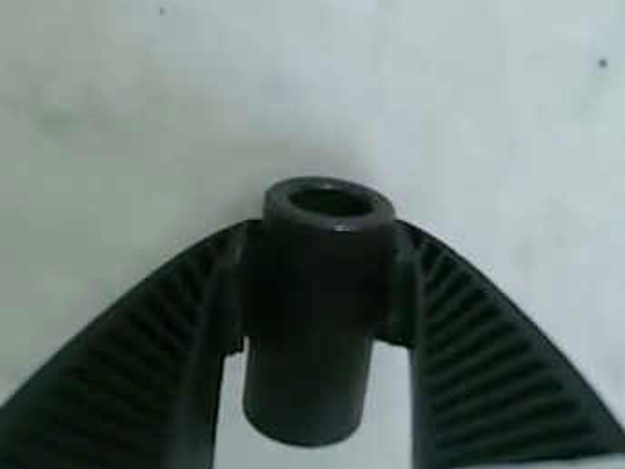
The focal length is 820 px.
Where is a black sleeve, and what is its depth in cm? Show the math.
Location: (320, 304)
Endpoints: (324, 179), (324, 446)
Span in the image = 446 - 179 = 267 px
Physical span ≈ 3.9 cm
Depth = focal length * physical span / span in the image = 820 * 3.9 / 267 = 12.0 cm
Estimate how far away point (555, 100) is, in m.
0.125
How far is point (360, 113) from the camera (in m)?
0.125
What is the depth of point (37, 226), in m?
0.129
